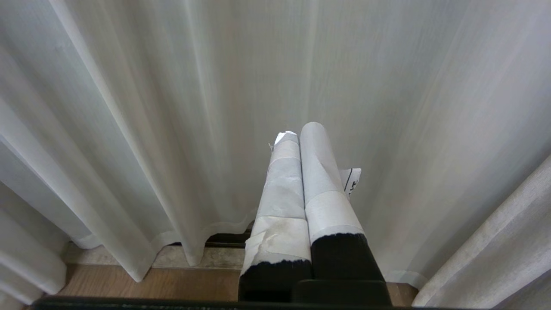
[request] Measured from the camera, is the curtains at x=172, y=108 farther than the pale stone sill at x=215, y=257? Yes or no?
[reply] No.
[request] in the picture how much farther away the point at x=140, y=113 is than the point at x=495, y=43
No need to be exact.
[reply] Roughly 5 in.
[request] Quick one: depth of the point at x=464, y=94? No need to be exact.
[reply] Roughly 20 in.
[request] What's the range from the camera to the point at x=367, y=168? No need to be exact.
[reply] Roughly 28 in.
[request] I want to know how far the point at x=176, y=287 is from the camera. No need to be exact.
[reply] Roughly 37 in.
[request] What is the depth value of the point at x=18, y=91? No need to be exact.
[reply] Roughly 22 in.
[request] How much distance lies between the pale stone sill at x=215, y=257 and the curtains at x=172, y=108, point to point? No need to be exact.
[reply] Roughly 23 in.
[request] Give an estimate of the distance between the point at x=18, y=91 and the point at x=419, y=98. No need to be exact.
[reply] Roughly 31 in.
